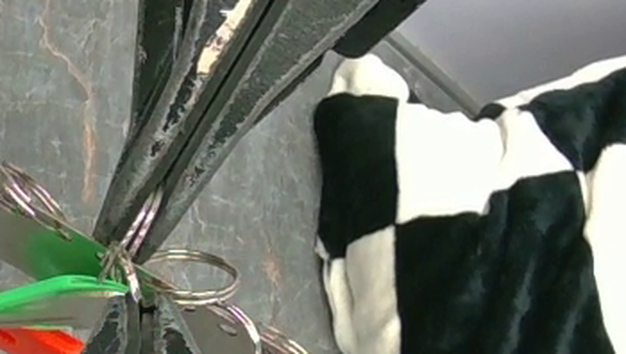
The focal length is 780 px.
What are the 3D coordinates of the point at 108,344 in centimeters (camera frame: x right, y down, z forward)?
(-3.0, 2.5, 11.0)

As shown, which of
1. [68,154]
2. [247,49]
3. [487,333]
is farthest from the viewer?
[487,333]

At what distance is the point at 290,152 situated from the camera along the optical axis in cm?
63.7

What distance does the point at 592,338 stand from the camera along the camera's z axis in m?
0.543

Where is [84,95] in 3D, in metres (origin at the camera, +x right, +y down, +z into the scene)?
(-0.151, -0.054, 0.496)

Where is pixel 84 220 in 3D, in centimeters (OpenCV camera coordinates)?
(-14.5, 2.7, 47.5)

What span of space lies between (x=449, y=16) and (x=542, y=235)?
0.357m

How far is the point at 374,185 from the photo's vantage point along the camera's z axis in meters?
0.593

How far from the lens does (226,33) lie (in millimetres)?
143

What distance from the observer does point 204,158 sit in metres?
0.150

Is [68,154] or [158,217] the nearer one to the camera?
[158,217]

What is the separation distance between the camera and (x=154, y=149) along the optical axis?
147 mm

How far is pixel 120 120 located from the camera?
1.687ft

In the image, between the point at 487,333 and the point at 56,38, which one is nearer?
the point at 56,38

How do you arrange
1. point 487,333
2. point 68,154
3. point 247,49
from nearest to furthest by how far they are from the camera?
point 247,49 < point 68,154 < point 487,333

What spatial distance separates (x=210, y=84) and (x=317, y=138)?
514mm

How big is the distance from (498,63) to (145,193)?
2.586ft

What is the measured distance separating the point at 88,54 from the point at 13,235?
0.364 m

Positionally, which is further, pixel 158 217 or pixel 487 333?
pixel 487 333

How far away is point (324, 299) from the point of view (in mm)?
628

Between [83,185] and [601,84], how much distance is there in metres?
0.406

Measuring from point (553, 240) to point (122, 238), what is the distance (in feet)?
1.453

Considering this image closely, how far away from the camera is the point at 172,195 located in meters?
0.151
